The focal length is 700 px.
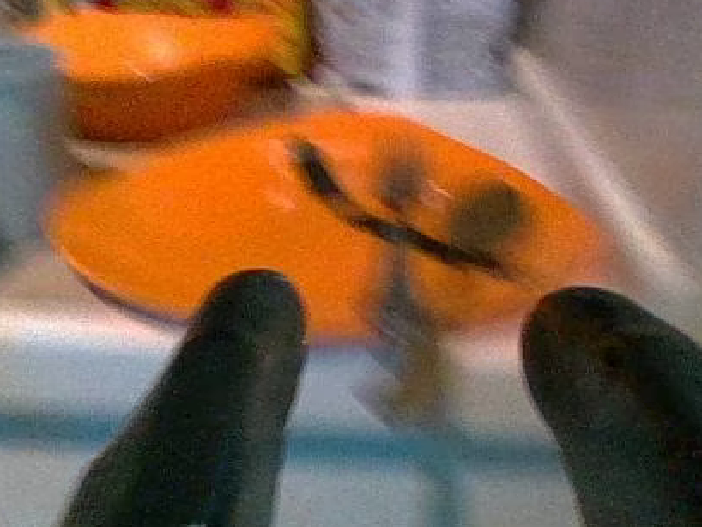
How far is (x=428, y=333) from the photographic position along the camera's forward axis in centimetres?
22.3

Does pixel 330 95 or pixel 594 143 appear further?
pixel 330 95

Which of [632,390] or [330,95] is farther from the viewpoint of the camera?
[330,95]

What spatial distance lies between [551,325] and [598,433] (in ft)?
0.06

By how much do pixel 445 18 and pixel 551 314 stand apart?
443 mm

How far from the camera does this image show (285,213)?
1.066ft

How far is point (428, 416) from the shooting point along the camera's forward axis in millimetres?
242

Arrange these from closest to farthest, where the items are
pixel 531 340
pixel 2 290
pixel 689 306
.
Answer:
pixel 531 340 → pixel 689 306 → pixel 2 290

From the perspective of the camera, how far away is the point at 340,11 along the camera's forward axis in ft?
1.66

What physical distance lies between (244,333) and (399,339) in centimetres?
14.5

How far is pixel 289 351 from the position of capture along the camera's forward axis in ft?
0.29

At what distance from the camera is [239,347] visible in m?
0.08

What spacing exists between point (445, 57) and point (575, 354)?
0.45m

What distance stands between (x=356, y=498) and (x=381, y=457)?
2.7cm

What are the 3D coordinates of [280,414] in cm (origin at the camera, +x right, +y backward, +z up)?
(-0.8, -8.0, -1.7)

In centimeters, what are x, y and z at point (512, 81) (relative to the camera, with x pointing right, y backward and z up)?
(11.8, -50.5, 13.3)

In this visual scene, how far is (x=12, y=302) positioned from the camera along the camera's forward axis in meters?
0.26

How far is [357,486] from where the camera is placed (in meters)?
0.27

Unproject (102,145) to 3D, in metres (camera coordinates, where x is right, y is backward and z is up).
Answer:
(-0.147, -0.413, 0.070)

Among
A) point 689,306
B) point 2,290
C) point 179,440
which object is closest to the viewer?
point 179,440

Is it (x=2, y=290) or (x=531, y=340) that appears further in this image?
(x=2, y=290)

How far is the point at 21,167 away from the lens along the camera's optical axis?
295mm

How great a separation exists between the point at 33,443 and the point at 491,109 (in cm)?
36.1
